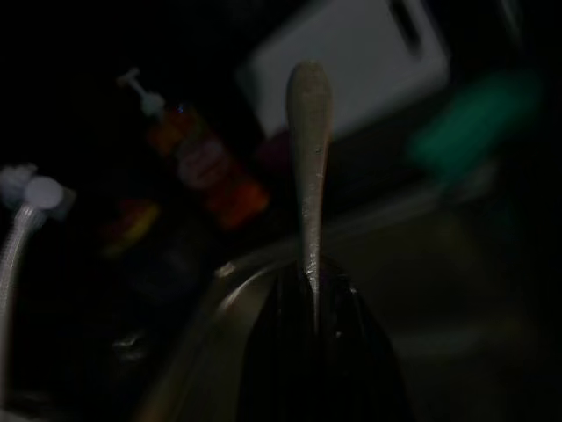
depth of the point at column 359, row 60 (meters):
0.509
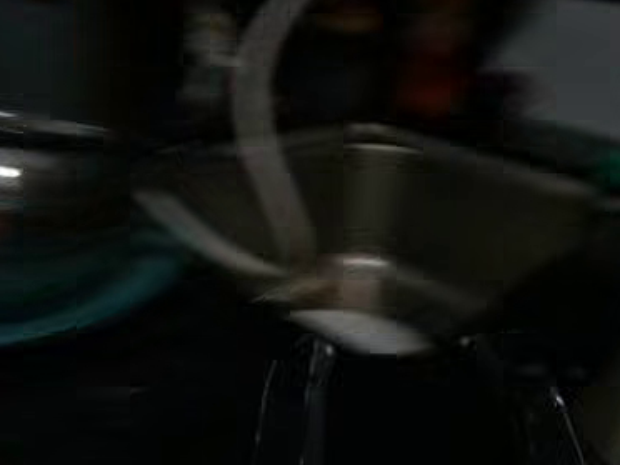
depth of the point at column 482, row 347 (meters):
0.098
